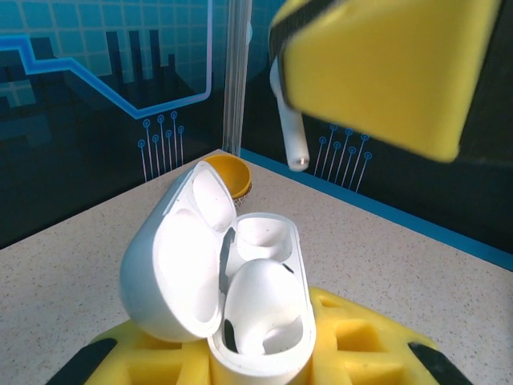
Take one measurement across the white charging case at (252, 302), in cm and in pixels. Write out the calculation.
Actual size ≈ 3.9 cm
Edges: (142, 225), (313, 345)
Size in pixels = √((313 - 142)² + (345 - 225)²) = 209 px
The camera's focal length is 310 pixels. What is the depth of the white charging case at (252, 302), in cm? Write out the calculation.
Depth = focal length · actual size / size in pixels = 310 · 3.9 / 209 = 5.8 cm
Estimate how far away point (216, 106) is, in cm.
79.1
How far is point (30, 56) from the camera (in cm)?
42.8
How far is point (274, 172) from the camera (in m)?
0.76
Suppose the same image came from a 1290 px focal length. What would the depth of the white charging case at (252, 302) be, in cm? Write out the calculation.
Depth = focal length · actual size / size in pixels = 1290 · 3.9 / 209 = 24.1 cm
